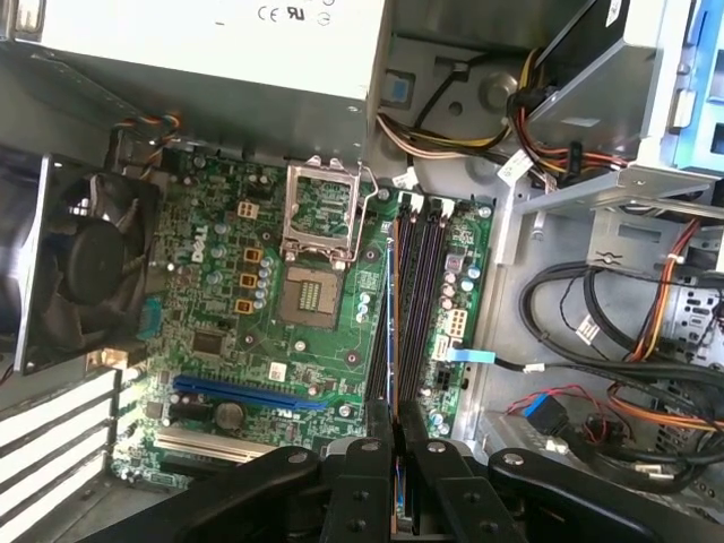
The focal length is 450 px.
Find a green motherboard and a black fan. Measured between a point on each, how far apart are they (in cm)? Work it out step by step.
Green motherboard: pixel (252, 321), depth ≈ 32.1 cm
Black fan: pixel (88, 270), depth ≈ 21.5 cm
Offset in the image plane ≈ 6.5 cm
Depth offset = 32.1 - 21.5 = 10.6 cm
Distance = √(offset in the image plane² + depth offset²) = √(6.5² + 10.6²) = 12.4 cm
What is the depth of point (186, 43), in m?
0.17
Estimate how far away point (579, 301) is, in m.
0.33
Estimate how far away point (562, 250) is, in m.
0.33
